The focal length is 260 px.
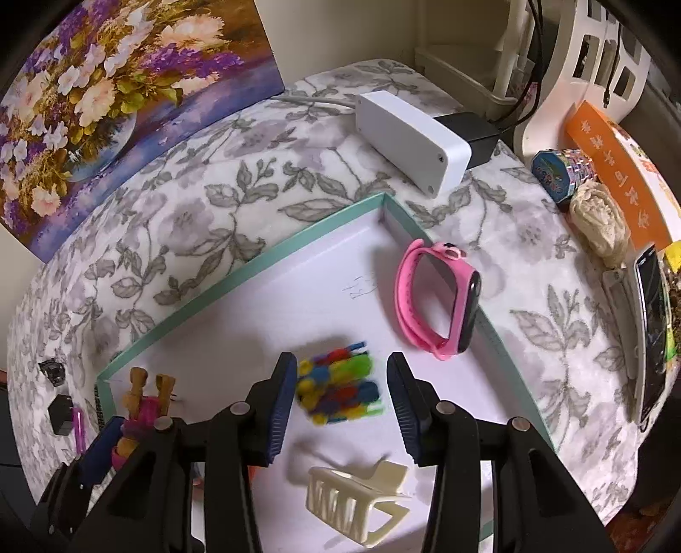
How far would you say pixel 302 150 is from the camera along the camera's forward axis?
0.737 feet

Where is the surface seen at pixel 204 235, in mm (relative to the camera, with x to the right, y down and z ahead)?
(-120, -51, 209)

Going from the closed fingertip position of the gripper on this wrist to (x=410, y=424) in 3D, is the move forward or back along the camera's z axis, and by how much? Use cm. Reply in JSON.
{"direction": "back", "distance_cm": 5.2}

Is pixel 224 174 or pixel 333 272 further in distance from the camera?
pixel 224 174

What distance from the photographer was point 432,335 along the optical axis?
0.145 metres

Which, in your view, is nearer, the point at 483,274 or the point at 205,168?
the point at 483,274

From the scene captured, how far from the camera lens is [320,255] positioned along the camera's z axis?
185mm

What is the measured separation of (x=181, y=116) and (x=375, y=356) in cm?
37.2

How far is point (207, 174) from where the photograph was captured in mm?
230

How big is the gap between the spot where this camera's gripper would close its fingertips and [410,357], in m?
0.051

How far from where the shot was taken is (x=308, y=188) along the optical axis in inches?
8.23

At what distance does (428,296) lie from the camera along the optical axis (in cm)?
16.4

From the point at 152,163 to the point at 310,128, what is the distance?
0.243m

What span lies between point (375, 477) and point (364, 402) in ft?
0.186

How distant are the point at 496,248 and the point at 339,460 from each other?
7.39 inches

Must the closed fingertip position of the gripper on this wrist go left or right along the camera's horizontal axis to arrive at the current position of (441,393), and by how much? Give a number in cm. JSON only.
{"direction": "right", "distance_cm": 6.3}

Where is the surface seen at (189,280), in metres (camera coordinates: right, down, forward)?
(-0.127, -0.010, 0.197)

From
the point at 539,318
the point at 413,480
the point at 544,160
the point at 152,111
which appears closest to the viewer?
the point at 413,480

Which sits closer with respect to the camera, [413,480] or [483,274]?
[413,480]

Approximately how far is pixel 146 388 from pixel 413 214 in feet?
0.875

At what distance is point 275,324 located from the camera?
17.3 centimetres

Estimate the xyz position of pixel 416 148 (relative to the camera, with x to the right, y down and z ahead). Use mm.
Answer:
(58, -109, 169)

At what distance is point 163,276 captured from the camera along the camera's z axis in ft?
0.663

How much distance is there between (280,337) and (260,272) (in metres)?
0.046

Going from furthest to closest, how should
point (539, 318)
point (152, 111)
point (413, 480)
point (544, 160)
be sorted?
1. point (152, 111)
2. point (544, 160)
3. point (539, 318)
4. point (413, 480)

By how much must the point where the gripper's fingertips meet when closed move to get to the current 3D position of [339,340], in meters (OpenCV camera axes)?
(-0.001, -0.006, 0.035)

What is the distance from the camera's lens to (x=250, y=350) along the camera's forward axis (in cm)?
16.9
